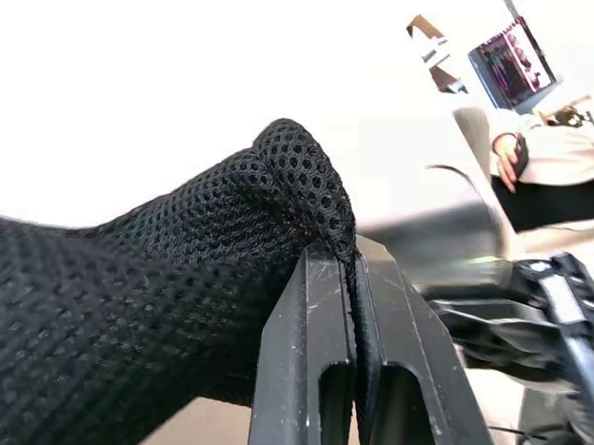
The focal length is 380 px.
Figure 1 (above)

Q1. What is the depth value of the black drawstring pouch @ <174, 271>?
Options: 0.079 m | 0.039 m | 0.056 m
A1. 0.079 m

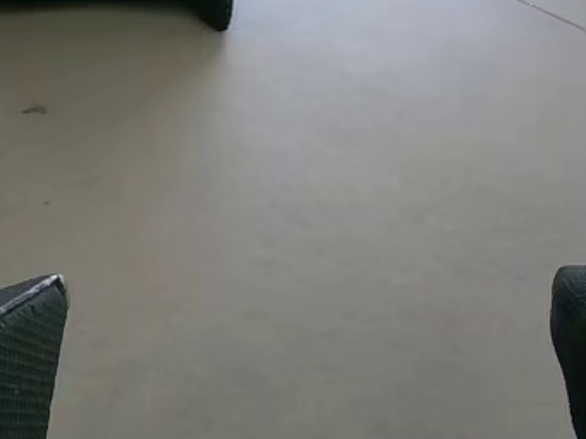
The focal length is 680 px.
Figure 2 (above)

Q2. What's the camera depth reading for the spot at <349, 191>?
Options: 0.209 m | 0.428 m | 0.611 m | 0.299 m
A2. 0.209 m

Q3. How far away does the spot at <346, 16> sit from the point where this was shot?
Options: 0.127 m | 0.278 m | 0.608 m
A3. 0.278 m

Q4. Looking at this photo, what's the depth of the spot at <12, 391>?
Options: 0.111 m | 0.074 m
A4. 0.074 m

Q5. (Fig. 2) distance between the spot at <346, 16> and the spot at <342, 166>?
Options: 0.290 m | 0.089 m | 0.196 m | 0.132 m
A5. 0.089 m

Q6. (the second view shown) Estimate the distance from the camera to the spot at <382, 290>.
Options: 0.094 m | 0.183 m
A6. 0.183 m

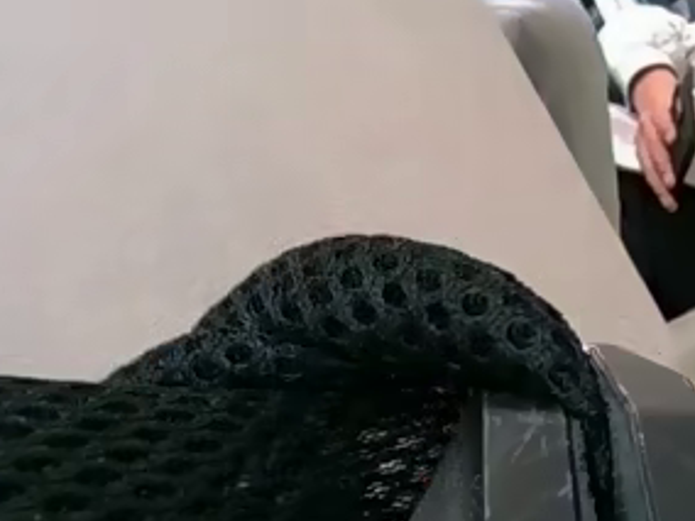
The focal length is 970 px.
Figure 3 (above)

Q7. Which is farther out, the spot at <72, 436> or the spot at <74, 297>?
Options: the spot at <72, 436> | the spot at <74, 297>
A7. the spot at <74, 297>

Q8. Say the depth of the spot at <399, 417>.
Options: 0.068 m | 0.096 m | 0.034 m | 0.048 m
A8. 0.096 m

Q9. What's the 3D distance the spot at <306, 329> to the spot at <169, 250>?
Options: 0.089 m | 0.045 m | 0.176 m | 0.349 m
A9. 0.176 m

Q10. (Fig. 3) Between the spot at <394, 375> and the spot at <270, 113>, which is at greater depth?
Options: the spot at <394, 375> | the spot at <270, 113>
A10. the spot at <270, 113>

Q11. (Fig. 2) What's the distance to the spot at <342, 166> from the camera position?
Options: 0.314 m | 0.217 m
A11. 0.217 m

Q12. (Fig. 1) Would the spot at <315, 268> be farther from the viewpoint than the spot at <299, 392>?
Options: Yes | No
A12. Yes

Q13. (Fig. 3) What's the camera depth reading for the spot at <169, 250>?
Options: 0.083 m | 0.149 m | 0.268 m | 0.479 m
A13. 0.268 m

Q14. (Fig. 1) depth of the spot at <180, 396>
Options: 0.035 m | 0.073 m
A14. 0.073 m

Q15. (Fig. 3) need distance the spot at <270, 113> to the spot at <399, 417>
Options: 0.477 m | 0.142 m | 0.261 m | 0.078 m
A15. 0.261 m

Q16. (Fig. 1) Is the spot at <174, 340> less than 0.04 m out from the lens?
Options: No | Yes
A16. No

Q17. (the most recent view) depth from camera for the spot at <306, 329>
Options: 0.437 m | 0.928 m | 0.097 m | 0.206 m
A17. 0.097 m

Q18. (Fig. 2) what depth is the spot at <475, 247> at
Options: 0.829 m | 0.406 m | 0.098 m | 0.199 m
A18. 0.199 m

